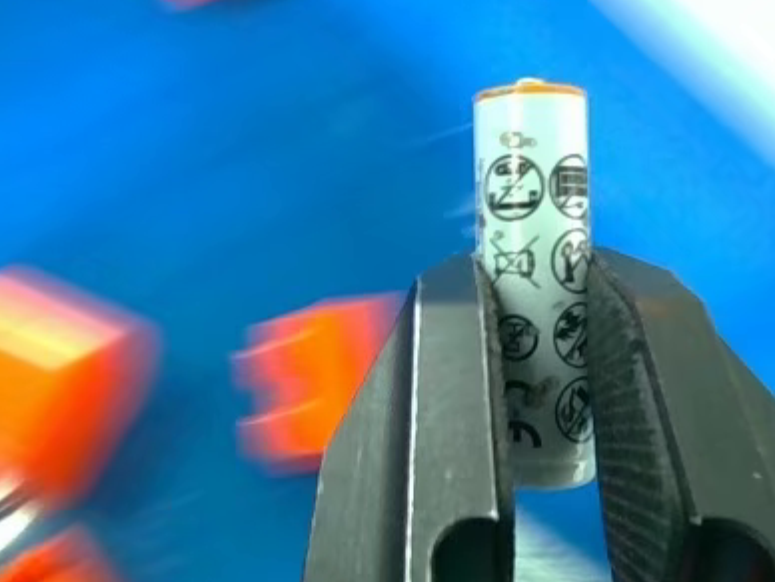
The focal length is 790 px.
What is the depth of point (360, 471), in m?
0.064
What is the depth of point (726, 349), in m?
0.072
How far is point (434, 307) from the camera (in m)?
0.079
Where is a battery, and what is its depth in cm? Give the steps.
Location: (532, 123)
Opposite edges: (528, 81), (543, 486)
Size in pixels = √((543 - 528)² + (486 - 81)²) = 405 px
Physical size ≈ 4.8 cm
Distance = focal length · physical size / size in pixels = 790 · 4.8 / 405 = 9.4 cm
